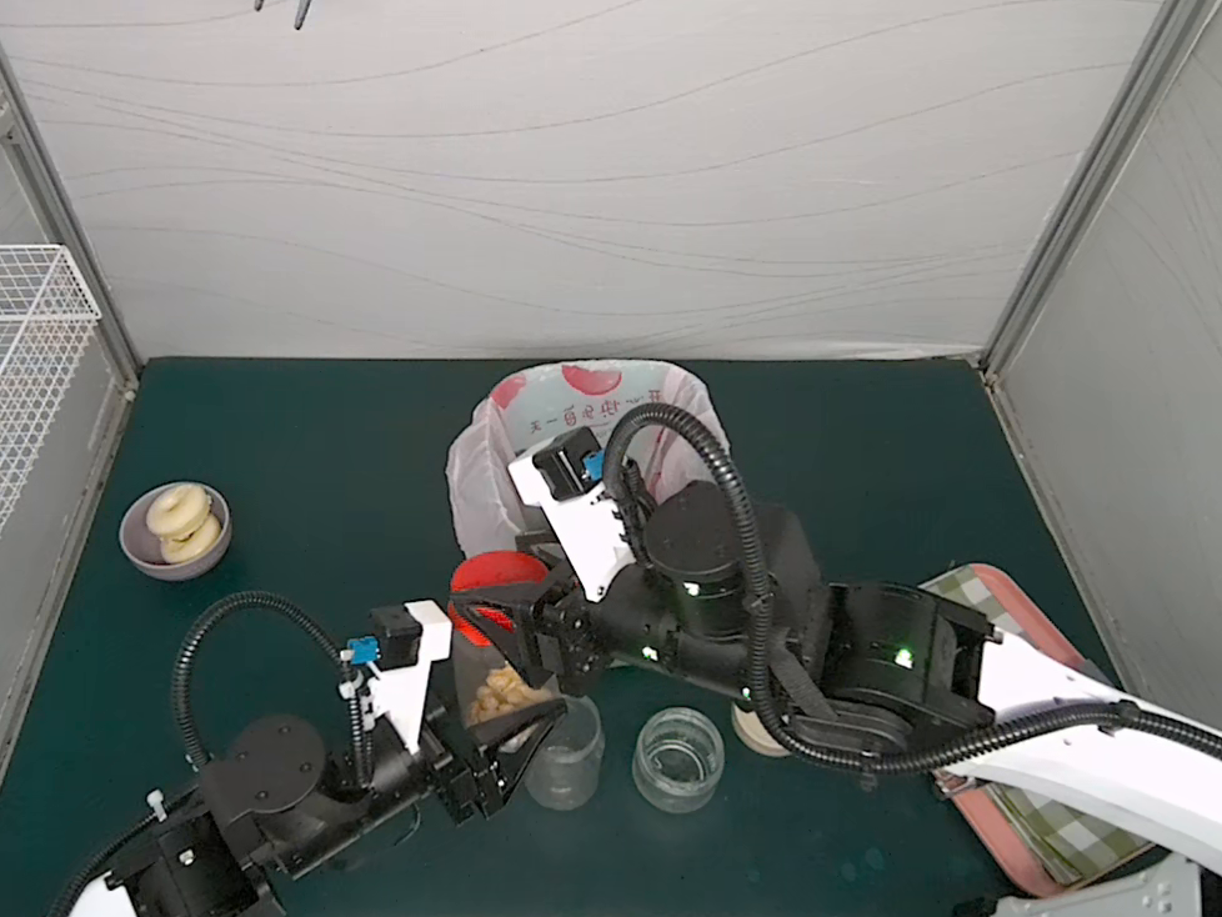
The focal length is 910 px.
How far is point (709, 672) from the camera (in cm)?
45.3
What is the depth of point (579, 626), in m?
0.52
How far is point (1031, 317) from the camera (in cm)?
119.2
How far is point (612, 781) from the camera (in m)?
0.87
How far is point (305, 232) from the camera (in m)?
1.13
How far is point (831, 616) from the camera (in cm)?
47.4
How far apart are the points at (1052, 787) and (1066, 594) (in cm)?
70.2
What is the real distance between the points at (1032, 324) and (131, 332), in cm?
119.1
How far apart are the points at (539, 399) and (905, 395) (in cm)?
60.8
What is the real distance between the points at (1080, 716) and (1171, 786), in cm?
5.3
